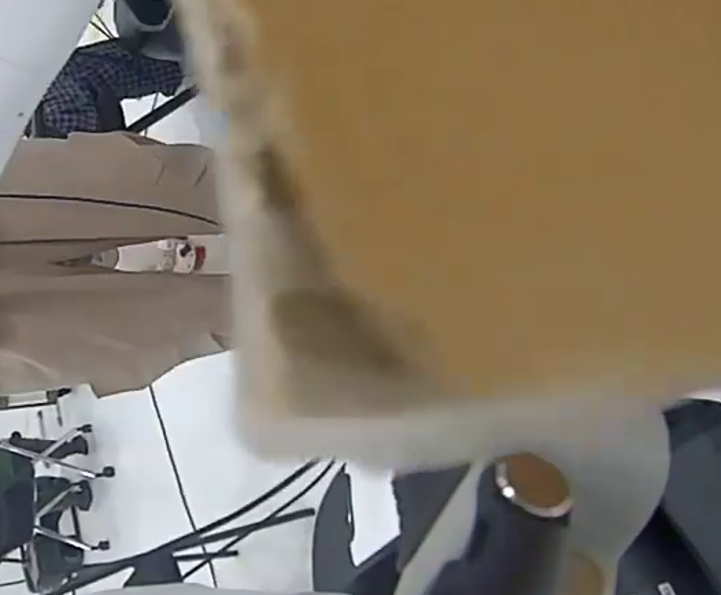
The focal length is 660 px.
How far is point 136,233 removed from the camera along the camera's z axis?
782 millimetres

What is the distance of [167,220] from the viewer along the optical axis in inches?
31.51

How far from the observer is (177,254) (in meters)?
0.851

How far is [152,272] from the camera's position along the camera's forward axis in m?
0.810
